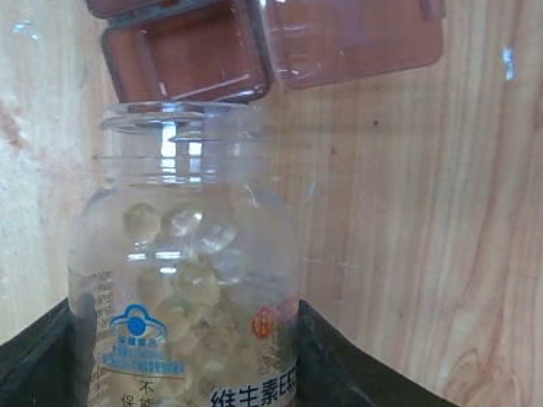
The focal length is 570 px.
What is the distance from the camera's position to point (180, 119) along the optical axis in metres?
0.108

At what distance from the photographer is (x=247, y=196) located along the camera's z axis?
113 millimetres

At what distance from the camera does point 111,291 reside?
0.104 m

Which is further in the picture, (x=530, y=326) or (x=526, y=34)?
(x=530, y=326)

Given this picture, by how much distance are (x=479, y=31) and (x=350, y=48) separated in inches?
2.19

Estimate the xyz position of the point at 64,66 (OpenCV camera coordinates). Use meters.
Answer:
(-0.059, -0.039, 0.157)

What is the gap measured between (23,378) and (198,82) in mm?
81

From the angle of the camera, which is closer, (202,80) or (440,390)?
(202,80)

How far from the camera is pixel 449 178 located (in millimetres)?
183

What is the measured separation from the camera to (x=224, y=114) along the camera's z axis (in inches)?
4.37

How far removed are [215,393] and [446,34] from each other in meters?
0.121

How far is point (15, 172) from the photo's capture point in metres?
0.164

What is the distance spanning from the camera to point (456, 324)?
20.2 centimetres

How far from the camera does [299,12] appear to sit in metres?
0.135

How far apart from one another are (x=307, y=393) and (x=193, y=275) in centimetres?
3.3

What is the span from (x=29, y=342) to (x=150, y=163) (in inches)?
1.67

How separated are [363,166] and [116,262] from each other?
0.314ft

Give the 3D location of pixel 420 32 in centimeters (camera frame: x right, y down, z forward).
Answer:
(3.2, -3.7, 12.9)

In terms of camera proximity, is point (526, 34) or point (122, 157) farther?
point (526, 34)

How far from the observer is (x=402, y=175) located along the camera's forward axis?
18.1 centimetres

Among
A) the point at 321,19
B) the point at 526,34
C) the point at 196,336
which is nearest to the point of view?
the point at 196,336

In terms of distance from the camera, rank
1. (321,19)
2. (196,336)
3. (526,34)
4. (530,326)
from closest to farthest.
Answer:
(196,336) < (321,19) < (526,34) < (530,326)

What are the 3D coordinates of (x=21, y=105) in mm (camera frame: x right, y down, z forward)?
(-72, -28, 158)
